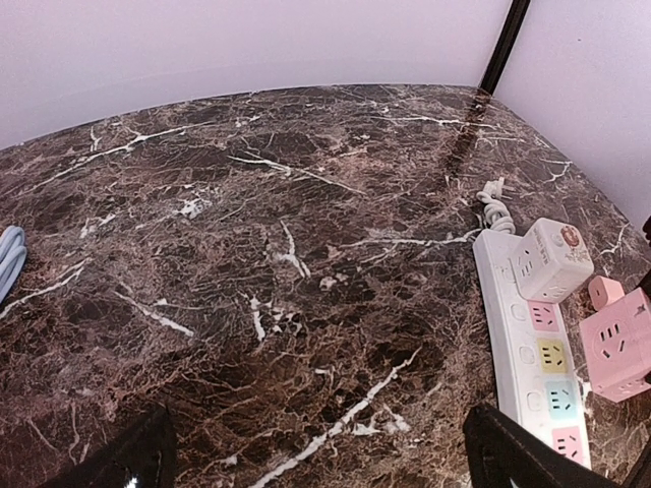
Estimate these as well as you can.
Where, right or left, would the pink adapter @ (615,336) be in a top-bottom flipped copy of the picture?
right
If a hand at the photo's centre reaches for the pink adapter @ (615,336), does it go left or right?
right
